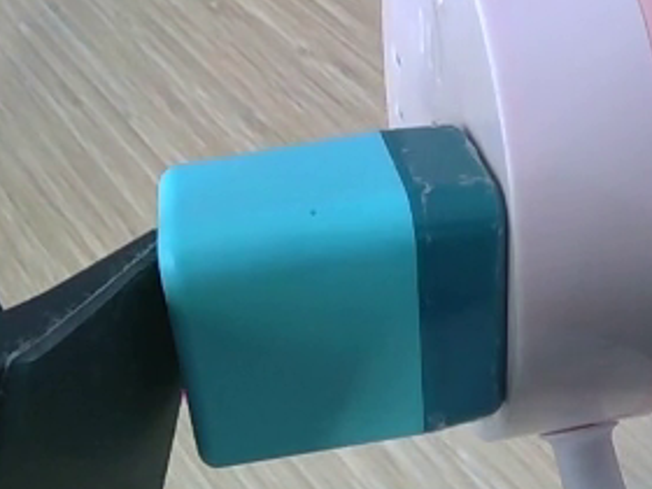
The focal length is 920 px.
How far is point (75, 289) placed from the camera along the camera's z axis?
11.9 cm

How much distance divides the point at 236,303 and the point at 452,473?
24.0 cm

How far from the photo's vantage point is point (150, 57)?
474mm

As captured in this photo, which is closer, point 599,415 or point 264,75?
point 599,415

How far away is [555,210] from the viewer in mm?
113

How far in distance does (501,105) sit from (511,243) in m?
0.018

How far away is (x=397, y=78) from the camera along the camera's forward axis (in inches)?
7.00

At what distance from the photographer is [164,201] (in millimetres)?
126

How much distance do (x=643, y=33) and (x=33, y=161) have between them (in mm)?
456

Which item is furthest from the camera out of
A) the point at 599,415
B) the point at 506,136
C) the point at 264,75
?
the point at 264,75

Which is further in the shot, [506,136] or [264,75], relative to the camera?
[264,75]

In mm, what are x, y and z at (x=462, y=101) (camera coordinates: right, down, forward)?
(20, -21, 131)

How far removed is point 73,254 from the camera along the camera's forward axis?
493mm

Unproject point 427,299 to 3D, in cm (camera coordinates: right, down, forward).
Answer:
(1.3, 0.7, 11.9)

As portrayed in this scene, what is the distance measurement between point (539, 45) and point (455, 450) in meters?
0.247

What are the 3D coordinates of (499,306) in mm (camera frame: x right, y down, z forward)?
(23, 8, 121)

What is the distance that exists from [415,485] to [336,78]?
0.171 m

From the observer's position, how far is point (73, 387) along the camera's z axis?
109 millimetres

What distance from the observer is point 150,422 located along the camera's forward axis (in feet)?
0.443

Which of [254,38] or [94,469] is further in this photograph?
[254,38]

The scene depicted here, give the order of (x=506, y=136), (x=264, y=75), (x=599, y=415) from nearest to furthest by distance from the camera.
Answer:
(x=506, y=136)
(x=599, y=415)
(x=264, y=75)

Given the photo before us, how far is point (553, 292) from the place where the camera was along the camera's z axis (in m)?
0.116

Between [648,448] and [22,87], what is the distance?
0.404 metres
